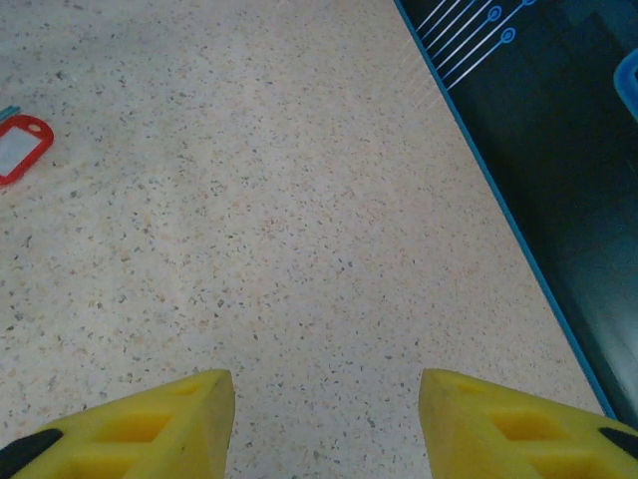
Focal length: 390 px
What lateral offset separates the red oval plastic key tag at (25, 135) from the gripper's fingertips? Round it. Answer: 16 cm to the left
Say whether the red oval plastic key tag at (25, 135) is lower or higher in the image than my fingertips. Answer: higher
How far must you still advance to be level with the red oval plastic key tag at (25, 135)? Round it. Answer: 14 cm
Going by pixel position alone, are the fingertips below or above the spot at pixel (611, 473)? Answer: above
